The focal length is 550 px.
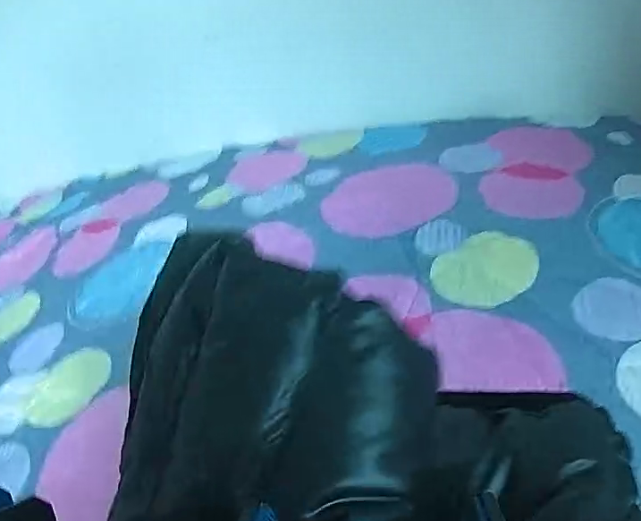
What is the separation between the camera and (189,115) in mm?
890

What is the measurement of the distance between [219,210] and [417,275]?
309mm

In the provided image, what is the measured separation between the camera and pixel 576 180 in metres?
0.57

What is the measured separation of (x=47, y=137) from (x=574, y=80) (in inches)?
36.26

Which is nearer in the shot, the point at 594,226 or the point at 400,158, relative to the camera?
the point at 594,226

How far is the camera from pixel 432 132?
0.75m

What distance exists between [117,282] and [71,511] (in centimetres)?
32.1

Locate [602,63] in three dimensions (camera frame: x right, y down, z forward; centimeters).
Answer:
(38.4, -30.1, 68.0)

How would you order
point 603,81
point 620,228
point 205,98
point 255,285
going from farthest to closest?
1. point 205,98
2. point 603,81
3. point 620,228
4. point 255,285

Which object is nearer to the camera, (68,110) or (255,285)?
(255,285)

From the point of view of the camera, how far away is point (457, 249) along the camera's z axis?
51.2 cm

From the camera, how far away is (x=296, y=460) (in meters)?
0.15

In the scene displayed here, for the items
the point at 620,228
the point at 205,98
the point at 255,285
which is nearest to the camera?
the point at 255,285

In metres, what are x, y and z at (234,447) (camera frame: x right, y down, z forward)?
(-0.026, 0.054, 0.155)

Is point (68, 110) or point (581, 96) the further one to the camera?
point (68, 110)

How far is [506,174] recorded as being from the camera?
1.999 feet

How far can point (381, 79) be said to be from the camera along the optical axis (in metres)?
0.79

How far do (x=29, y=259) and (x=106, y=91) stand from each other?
1.051 ft

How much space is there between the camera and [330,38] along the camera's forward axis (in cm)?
77.0

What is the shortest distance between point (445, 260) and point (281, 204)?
0.24 metres

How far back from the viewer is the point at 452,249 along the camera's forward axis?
51.4 centimetres

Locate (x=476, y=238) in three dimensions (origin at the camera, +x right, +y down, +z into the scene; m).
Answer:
(0.148, -0.024, 0.519)

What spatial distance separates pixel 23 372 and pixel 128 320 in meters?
0.14
